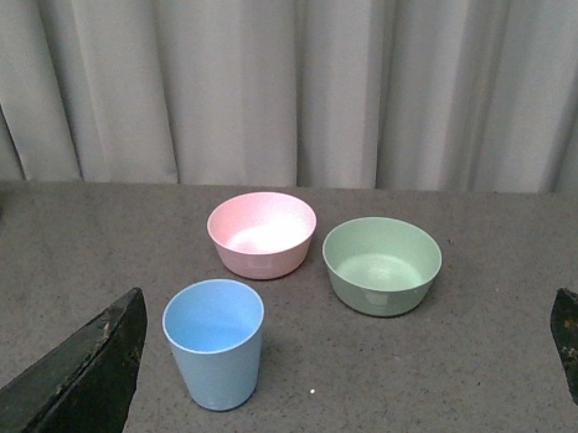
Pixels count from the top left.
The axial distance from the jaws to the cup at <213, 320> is 229 millimeters.
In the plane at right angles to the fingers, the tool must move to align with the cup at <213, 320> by 80 millimeters left and 234 millimeters down.
